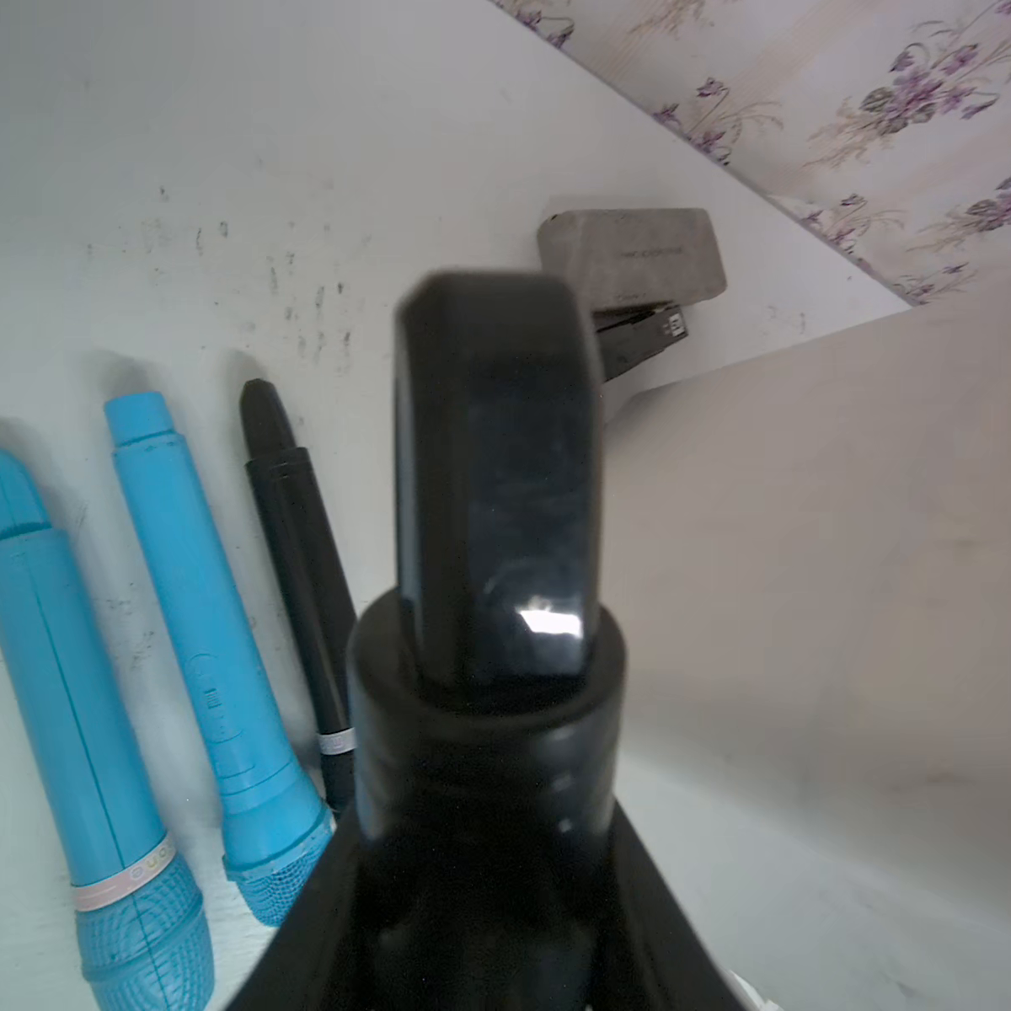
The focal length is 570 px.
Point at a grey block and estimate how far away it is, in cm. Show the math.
Position in the image: (631, 248)
Edges: (627, 210), (635, 305)
Span in the image = √((635 - 627)² + (305 - 210)²) = 95 px
True span ≈ 6.6 cm
Depth = focal length × true span / span in the image = 570 × 6.6 / 95 = 39.6 cm
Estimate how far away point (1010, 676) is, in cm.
12.5
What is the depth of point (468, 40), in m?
0.39
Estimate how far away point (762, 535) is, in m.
0.21
